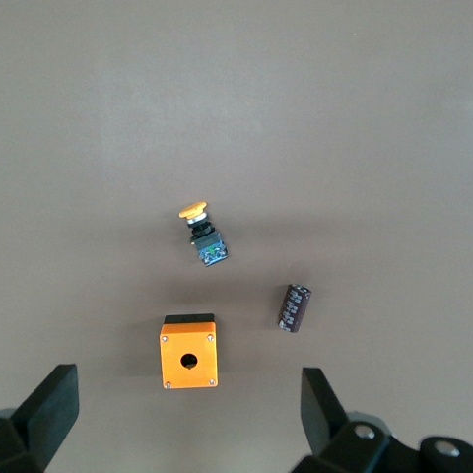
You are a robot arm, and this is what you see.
fingertips to the orange cube seen at (186, 352):
0.341 metres
